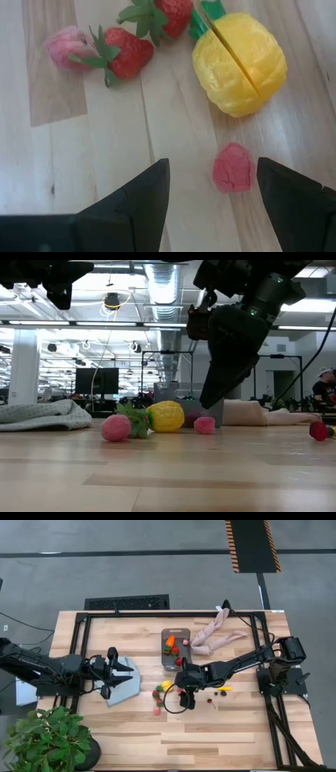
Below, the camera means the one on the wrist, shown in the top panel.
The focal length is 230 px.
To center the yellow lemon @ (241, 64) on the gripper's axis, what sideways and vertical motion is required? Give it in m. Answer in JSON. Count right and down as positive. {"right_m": 0.01, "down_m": -0.05}
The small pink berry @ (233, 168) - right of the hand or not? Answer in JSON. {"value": true}
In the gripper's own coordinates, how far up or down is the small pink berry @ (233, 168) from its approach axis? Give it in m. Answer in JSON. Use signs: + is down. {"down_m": 0.01}
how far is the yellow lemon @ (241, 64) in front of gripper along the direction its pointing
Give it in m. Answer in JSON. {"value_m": 0.02}
